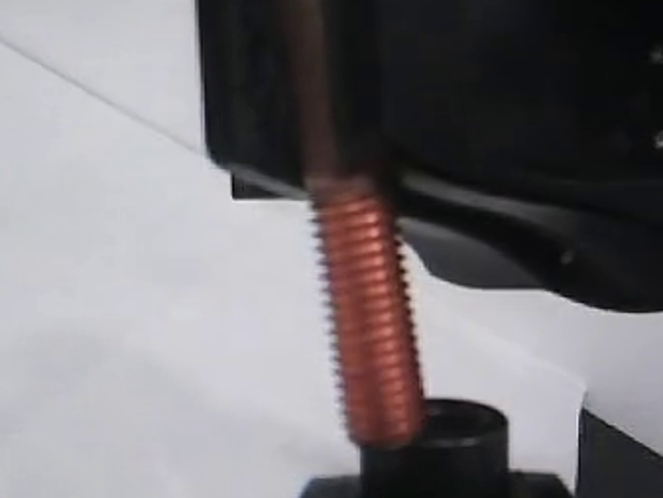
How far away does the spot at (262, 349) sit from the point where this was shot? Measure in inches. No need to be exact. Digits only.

22

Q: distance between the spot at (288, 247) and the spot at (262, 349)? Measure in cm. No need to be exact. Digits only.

10

